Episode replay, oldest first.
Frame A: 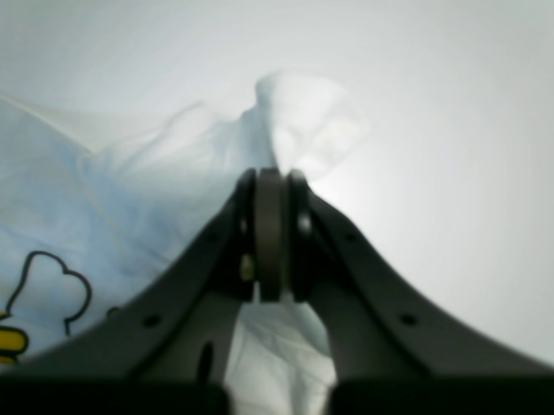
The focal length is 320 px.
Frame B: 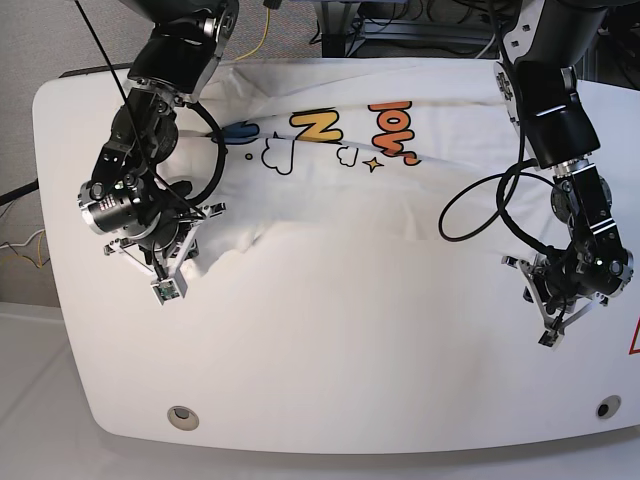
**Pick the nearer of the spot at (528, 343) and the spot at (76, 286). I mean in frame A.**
The spot at (76, 286).

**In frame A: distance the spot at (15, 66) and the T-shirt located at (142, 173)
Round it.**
10cm.

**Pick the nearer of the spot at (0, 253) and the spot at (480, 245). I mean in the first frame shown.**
The spot at (0, 253).

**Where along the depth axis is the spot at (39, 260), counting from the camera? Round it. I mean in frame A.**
20cm.

